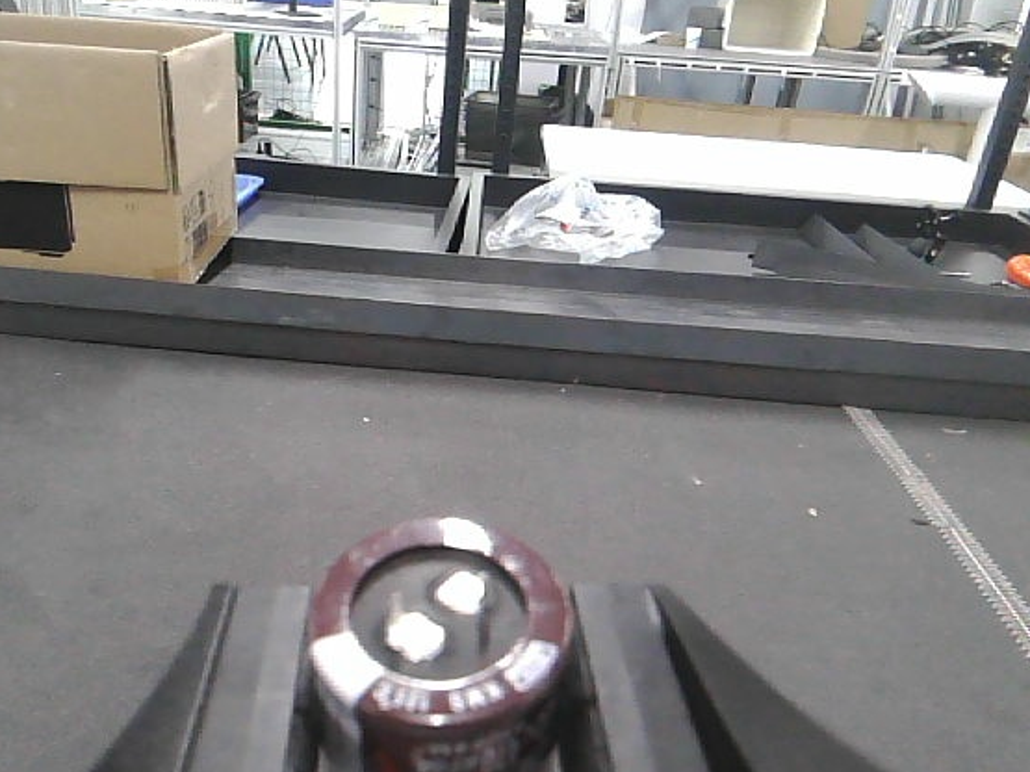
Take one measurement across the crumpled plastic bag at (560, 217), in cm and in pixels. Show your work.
Actual span ≈ 28.2 cm
Opposite edges: (505, 211), (663, 230)
Apparent span = √((663 − 505)² + (230 − 211)²) = 159 px
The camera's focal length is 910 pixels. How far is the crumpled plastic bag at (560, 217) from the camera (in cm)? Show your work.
Distance from the camera = focal length × actual span ÷ apparent span = 910 × 28.2 ÷ 159 = 161.4 cm
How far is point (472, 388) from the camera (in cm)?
92.5
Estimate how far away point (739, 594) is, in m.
0.663
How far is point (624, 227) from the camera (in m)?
1.604
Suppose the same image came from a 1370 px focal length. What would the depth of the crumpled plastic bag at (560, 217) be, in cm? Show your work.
Distance from the camera = focal length × actual span ÷ apparent span = 1370 × 28.2 ÷ 159 = 243.0 cm
